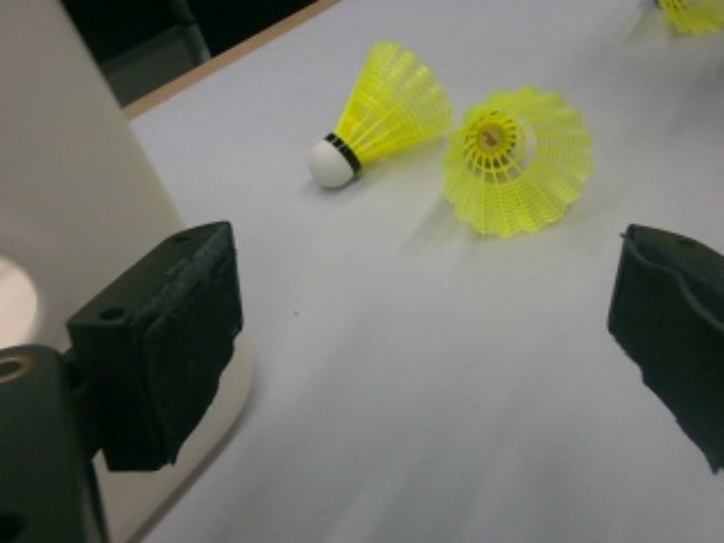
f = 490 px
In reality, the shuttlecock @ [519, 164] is 6 centimeters wide.
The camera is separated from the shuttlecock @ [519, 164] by 23 centimeters.
